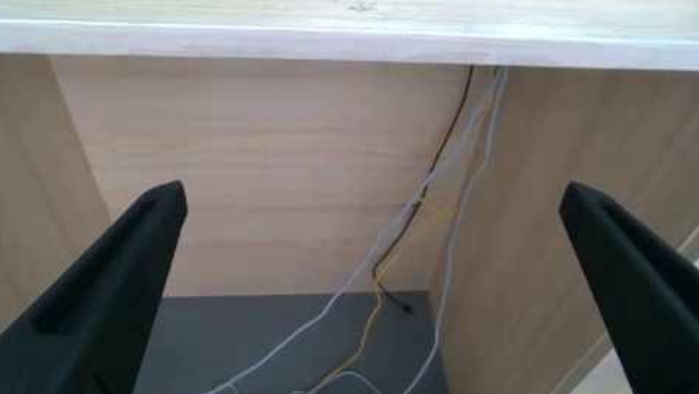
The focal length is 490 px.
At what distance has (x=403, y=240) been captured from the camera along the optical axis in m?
1.086

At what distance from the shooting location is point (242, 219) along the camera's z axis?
3.281ft

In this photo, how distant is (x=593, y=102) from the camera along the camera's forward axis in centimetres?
58.4

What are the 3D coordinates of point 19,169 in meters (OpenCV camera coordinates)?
(-0.448, -0.037, 0.655)

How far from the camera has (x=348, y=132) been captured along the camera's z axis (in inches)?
34.42

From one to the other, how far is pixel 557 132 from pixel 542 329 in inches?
10.85

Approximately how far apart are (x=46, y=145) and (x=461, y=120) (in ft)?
2.186

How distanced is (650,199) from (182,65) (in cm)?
65.1

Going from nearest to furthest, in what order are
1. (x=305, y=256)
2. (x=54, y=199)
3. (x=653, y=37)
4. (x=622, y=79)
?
(x=653, y=37) → (x=622, y=79) → (x=54, y=199) → (x=305, y=256)

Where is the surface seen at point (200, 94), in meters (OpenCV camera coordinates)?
(-0.241, -0.165, 0.792)

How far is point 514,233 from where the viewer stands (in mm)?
773

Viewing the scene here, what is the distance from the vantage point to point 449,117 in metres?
0.871

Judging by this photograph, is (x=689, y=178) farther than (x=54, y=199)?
No

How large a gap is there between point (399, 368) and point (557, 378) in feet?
1.574

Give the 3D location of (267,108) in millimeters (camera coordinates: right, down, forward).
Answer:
(-139, -146, 824)

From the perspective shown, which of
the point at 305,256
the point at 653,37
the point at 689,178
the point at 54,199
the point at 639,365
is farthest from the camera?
the point at 305,256

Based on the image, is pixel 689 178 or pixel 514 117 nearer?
pixel 689 178

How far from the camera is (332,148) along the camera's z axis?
895mm

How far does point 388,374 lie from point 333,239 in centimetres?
32.4

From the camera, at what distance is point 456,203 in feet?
3.304

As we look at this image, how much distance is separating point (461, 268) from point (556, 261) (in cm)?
33.9

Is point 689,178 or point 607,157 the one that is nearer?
point 689,178

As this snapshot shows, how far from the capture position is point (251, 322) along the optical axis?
111.7cm
